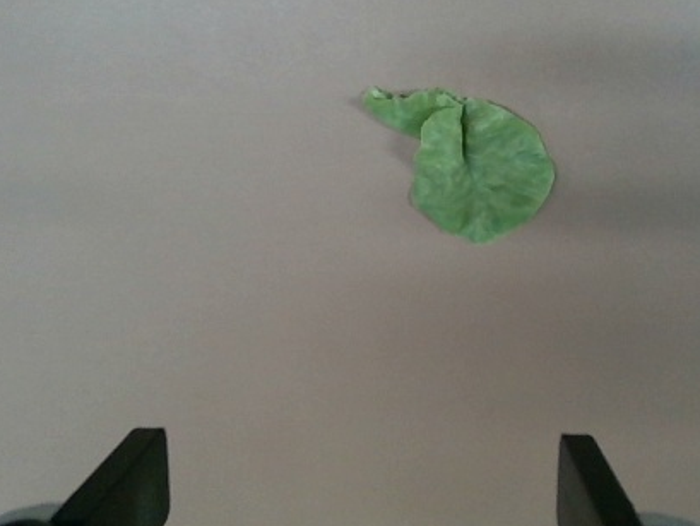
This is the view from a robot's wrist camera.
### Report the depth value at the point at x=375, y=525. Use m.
The point at x=375, y=525 sits about 0.607 meters away.

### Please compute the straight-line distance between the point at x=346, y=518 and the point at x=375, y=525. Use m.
0.027 meters

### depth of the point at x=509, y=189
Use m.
It's 0.480 meters away.

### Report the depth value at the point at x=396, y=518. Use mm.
About 602 millimeters from the camera.

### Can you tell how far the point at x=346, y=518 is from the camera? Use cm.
The point at x=346, y=518 sits about 60.7 centimeters away.

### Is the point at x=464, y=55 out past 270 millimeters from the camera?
yes

